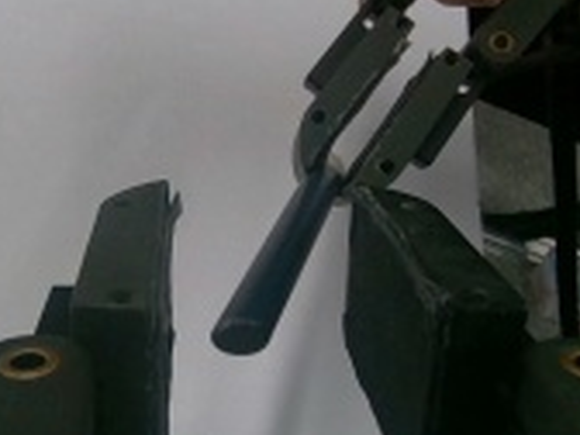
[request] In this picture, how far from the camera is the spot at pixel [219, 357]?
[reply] Approximately 22.6 cm.
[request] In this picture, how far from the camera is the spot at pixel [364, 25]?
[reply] Approximately 17.1 cm.
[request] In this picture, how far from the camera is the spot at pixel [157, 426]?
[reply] Approximately 7.7 cm.
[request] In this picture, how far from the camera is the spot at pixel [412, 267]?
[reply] Approximately 8.6 cm.
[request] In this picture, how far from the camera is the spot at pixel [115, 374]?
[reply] Approximately 7.6 cm.
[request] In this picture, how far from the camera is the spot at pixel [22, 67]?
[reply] Approximately 28.1 cm.
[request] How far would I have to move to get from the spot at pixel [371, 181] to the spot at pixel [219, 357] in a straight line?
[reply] Approximately 8.7 cm.
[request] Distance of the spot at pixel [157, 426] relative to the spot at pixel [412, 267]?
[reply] Approximately 3.3 cm.
